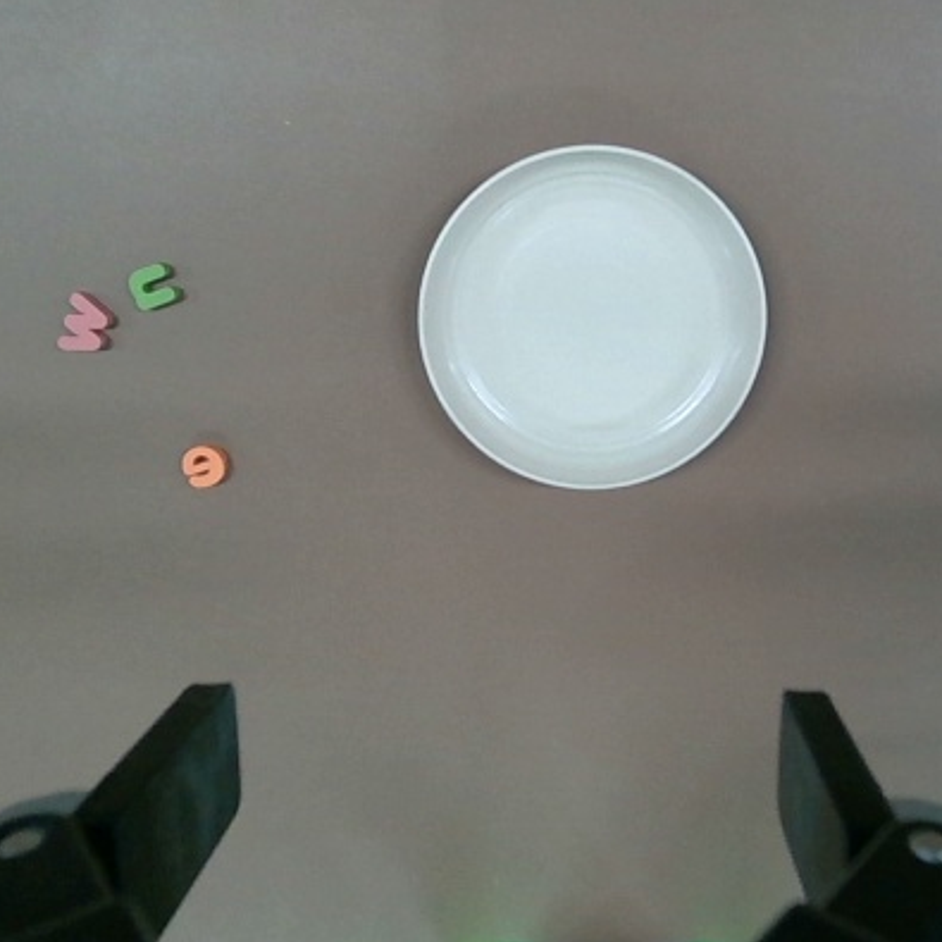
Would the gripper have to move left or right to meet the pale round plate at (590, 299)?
Looks like right.
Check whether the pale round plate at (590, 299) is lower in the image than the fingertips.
No.
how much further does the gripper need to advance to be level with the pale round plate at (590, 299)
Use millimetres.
Around 389 mm forward.
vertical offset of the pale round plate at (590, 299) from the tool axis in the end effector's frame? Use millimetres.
Move the gripper 60 mm up.
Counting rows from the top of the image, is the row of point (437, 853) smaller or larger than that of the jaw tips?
The row number is larger for point (437, 853).
